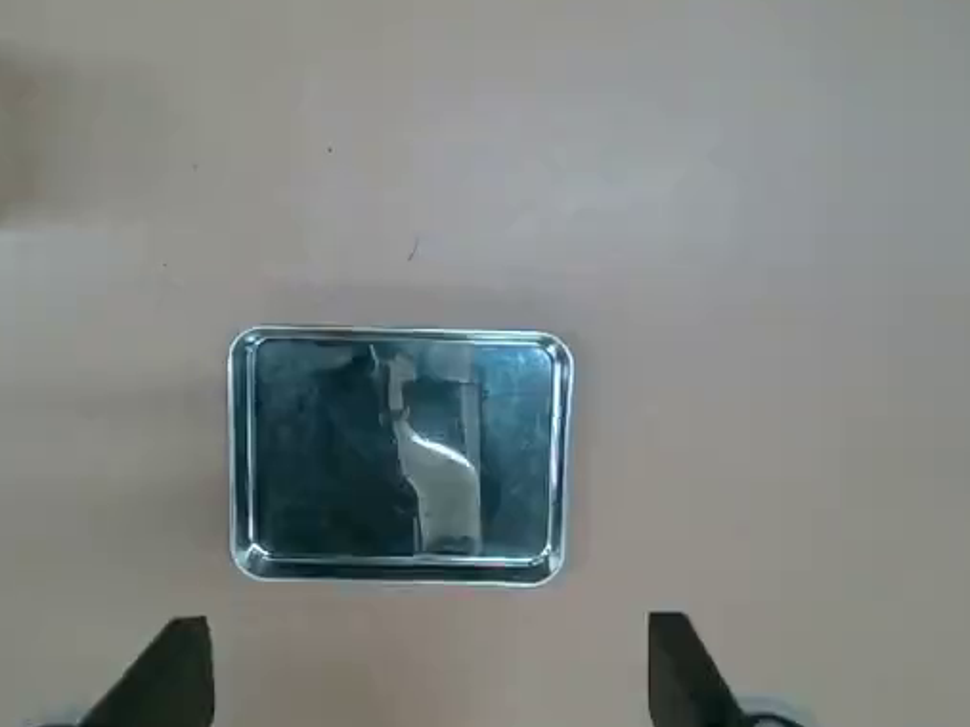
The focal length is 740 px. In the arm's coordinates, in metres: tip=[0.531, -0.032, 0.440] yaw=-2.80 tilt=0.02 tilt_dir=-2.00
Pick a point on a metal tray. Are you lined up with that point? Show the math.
Metal tray: at (400, 452)
Going straight down, the gripper lands at: (461, 372)
Offset right in the picture ≈ -0.049 m
Offset up in the picture ≈ -0.063 m
Picture right, in the arm's axes = (cos(yaw), sin(yaw)) = (cos(-2.80), sin(-2.80)) = (-0.942, -0.335)
Picture up, in the arm's axes = (-sin(yaw), cos(yaw)) = (0.335, -0.942)
Move = offset right × picture right + offset up × picture up = -0.049 × (-0.942, -0.335) + (-0.063) × (0.335, -0.942) = (0.025, 0.076) m
Target = tip + move = (0.531, -0.032) + (0.025, 0.076) = (0.556, 0.044) m
Distance to move = √(0.025² + 0.076²) = 0.080 m
Lined up (within 0.02 m)? 0.080 ≥ 0.02, so no
